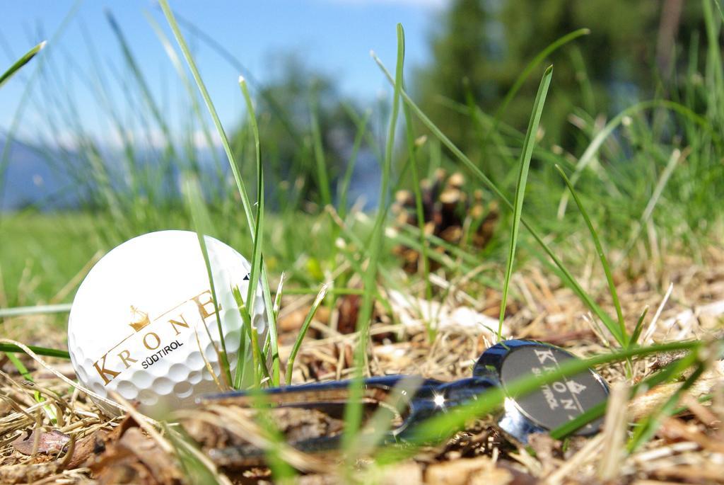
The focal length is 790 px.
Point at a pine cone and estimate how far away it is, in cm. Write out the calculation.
Position in the image: (445, 215)
Endpoints: (395, 224), (496, 206)
Size in pixels = √((496 - 395)² + (224 - 206)²) = 103 px
Actual size ≈ 4.6 cm
Depth = focal length · actual size / size in pixels = 790 · 4.6 / 103 = 35.3 cm
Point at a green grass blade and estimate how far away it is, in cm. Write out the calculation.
Position in the image: (371, 262)
Endpoints: (348, 450), (400, 24)
Size in pixels = √((400 - 348)² + (450 - 24)²) = 429 px
Actual size ≈ 7.3 cm
Depth = focal length · actual size / size in pixels = 790 · 7.3 / 429 = 13.4 cm
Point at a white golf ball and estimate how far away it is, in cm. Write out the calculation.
Position in the image: (159, 321)
Endpoints: (80, 380), (243, 256)
Size in pixels = √((243 - 80)² + (380 - 256)²) = 205 px
Actual size ≈ 4.6 cm
Depth = focal length · actual size / size in pixels = 790 · 4.6 / 205 = 17.7 cm
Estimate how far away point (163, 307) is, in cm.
17.5
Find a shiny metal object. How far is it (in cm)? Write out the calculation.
Position in the image: (452, 395)
Endpoints: (200, 403), (605, 386)
Size in pixels = √((605 - 200)² + (403 - 386)²) = 405 px
Actual size ≈ 7.4 cm
Depth = focal length · actual size / size in pixels = 790 · 7.4 / 405 = 14.4 cm
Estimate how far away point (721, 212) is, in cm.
28.8
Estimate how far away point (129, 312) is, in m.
0.174
